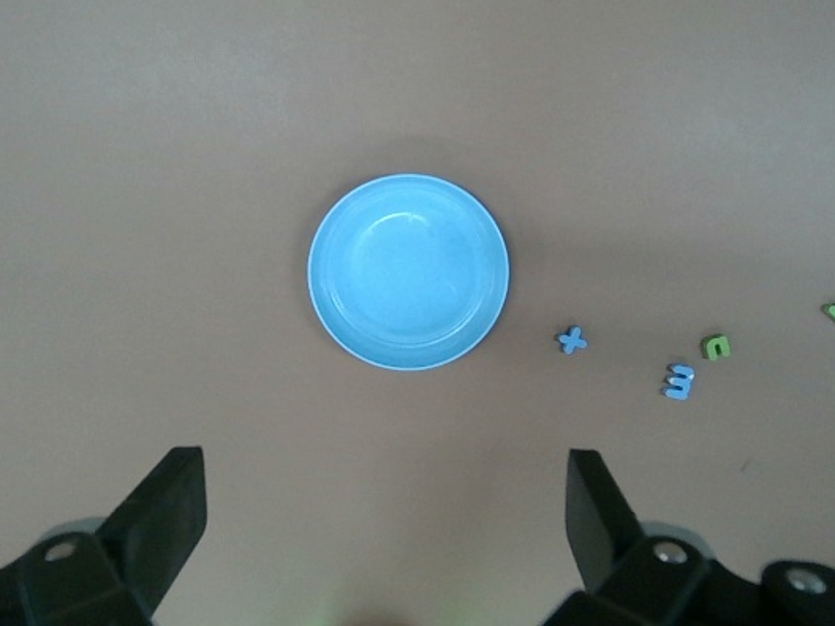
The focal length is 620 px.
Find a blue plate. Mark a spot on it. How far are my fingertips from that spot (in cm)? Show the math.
Where the fingertips would meet: at (385, 484), depth ≈ 16.4 cm
Blue plate: at (407, 266), depth ≈ 63.1 cm
Ahead = object depth - fingertip depth = 63.1 - 16.4 = 46.7 cm
Right of the fingertips ≈ -0.7 cm
Down from the fingertips ≈ -4.9 cm
Total distance = √(ahead² + right² + down²) = √(46.7² + (-0.7)² + (-4.9)²) = 47.0 cm
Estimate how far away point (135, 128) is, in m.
0.605
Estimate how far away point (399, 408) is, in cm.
66.2
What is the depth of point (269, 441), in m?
0.664
